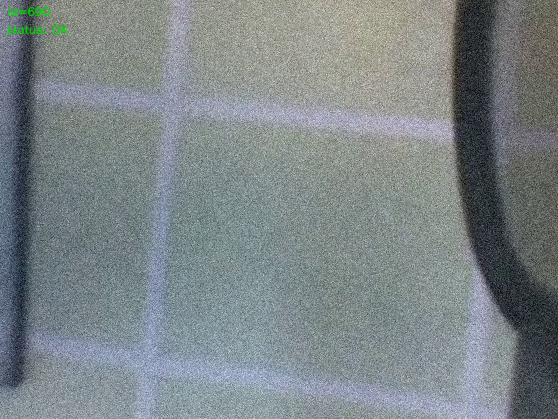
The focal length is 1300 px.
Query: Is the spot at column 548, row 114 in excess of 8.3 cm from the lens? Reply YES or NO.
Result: YES
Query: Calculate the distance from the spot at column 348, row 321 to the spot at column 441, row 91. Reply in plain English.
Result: The spot at column 348, row 321 and the spot at column 441, row 91 are 3.8 cm apart.
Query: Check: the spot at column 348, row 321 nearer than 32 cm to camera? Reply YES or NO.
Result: YES
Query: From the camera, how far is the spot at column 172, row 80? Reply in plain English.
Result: The spot at column 172, row 80 has a depth from the camera of 21.0 cm.
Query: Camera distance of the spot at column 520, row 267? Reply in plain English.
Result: The spot at column 520, row 267 appears at a camera distance of 19.9 cm.
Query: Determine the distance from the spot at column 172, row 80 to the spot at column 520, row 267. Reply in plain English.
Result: The direct distance between the spot at column 172, row 80 and the spot at column 520, row 267 works out to 6.2 cm.
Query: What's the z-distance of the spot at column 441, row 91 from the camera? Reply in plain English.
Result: Relative to the camera, the spot at column 441, row 91 sits at a depth of 20.1 cm.
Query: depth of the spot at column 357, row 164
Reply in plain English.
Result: The image puts the spot at column 357, row 164 at a depth of 20.4 cm.
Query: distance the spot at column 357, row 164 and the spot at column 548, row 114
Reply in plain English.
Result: The distance separating the spot at column 357, row 164 and the spot at column 548, row 114 is roughly 2.9 cm.
